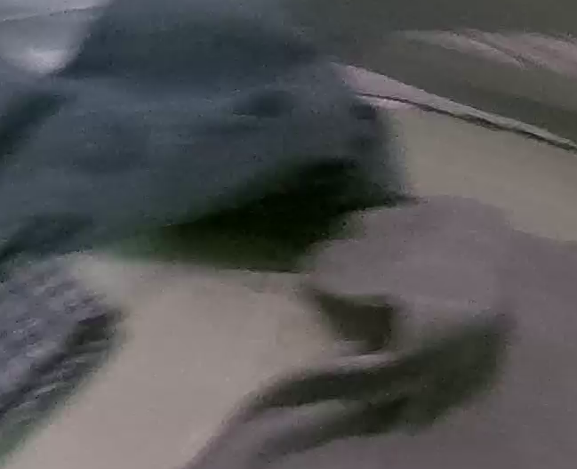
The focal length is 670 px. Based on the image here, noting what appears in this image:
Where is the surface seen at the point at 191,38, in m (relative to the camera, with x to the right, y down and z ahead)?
(-0.047, -0.105, 0.342)

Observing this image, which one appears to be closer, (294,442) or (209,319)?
(294,442)

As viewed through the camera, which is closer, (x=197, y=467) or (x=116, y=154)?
(x=197, y=467)

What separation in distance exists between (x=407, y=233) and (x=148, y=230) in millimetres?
112

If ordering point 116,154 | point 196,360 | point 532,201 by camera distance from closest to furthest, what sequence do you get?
1. point 196,360
2. point 116,154
3. point 532,201

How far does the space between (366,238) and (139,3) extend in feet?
0.622

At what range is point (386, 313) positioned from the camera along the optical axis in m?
0.244

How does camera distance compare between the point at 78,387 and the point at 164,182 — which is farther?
the point at 164,182

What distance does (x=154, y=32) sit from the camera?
1.142ft

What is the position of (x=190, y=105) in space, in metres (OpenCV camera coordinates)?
(-0.043, -0.060, 0.302)

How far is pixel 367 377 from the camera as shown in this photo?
0.731 feet

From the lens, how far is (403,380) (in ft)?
0.741

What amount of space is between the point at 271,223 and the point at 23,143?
0.116m

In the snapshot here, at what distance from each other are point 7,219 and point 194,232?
0.267ft

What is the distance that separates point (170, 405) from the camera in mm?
221

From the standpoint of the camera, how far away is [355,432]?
8.63 inches

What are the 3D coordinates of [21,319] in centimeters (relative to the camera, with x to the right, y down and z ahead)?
(-10.0, 3.0, 23.6)

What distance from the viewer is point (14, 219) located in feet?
0.854

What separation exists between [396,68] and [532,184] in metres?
0.112

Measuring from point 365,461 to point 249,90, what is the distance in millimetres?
178

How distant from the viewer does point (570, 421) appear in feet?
0.762

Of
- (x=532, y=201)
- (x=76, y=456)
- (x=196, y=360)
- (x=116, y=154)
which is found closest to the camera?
(x=76, y=456)

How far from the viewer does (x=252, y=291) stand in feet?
0.881
